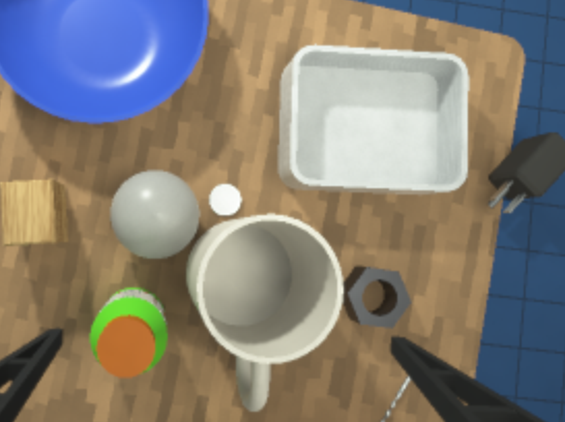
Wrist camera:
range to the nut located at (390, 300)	376 millimeters
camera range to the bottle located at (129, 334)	255 millimeters
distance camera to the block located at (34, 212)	287 millimeters
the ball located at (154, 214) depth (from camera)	293 millimeters
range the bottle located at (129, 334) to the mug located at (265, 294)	125 millimeters
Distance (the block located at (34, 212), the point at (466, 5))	345 millimeters
